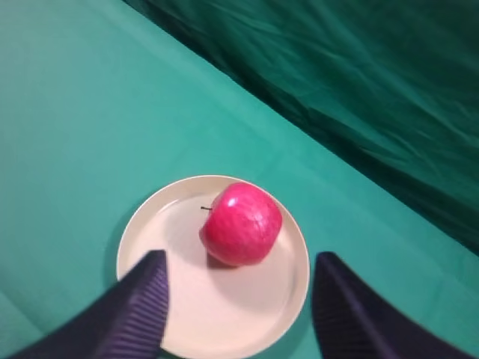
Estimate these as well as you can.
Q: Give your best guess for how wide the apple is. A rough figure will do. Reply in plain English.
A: About 75 mm, judging by the image.
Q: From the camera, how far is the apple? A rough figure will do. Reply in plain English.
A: I'd estimate 314 mm.
